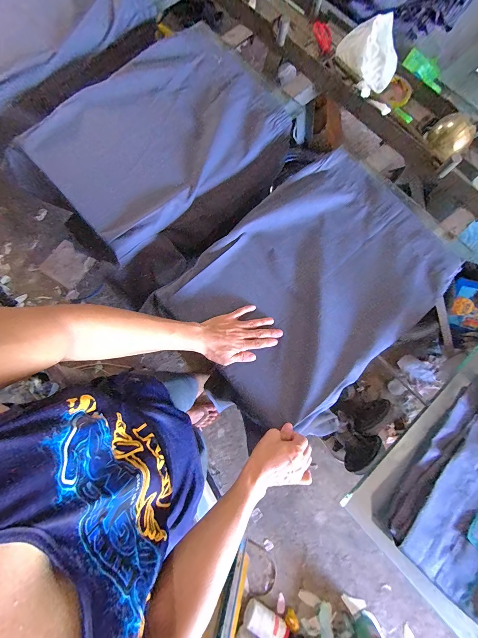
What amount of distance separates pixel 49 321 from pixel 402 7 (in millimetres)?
1178

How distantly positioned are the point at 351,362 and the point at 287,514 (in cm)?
111.8

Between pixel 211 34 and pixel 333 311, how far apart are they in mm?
867

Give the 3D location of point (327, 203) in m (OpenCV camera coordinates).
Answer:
(0.216, -0.280, 0.659)

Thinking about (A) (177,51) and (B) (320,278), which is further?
(A) (177,51)

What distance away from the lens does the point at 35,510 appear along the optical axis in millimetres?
207

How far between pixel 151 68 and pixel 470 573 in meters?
1.33

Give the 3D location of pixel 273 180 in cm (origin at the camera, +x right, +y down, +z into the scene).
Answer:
(9.9, -39.9, 78.5)

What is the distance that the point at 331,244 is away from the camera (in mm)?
638

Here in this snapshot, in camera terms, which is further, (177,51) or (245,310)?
(177,51)

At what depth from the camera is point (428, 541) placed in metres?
0.48

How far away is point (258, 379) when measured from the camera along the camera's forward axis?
0.57m

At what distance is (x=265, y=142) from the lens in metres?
0.71

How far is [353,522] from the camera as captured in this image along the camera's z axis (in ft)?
4.11

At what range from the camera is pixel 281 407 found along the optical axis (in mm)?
546

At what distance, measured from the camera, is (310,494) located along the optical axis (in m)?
1.29

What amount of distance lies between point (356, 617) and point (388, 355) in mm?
1232

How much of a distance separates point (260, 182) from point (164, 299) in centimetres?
44.1

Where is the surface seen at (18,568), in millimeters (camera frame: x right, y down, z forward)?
(-153, 173, 188)

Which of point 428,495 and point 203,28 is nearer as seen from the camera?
point 428,495

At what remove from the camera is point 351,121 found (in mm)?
723

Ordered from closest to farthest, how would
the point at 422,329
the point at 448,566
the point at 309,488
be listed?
the point at 448,566
the point at 422,329
the point at 309,488

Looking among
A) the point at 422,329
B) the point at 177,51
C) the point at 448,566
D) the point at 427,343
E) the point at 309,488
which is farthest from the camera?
the point at 427,343
